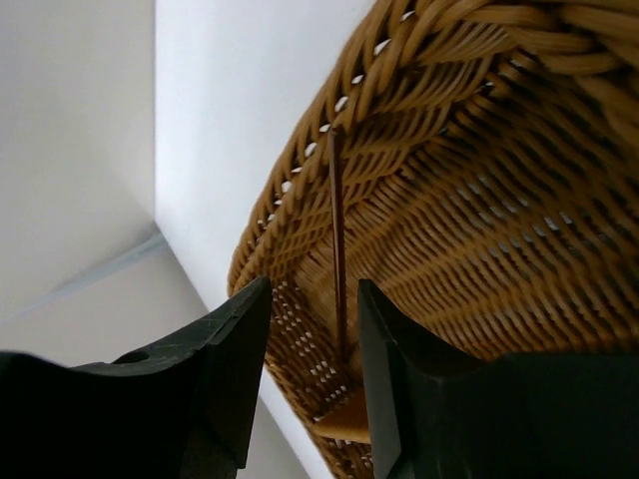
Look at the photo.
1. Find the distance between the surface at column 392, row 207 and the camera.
0.19 meters
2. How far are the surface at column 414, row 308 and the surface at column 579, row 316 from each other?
0.08 meters
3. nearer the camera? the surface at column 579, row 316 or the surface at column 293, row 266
the surface at column 579, row 316
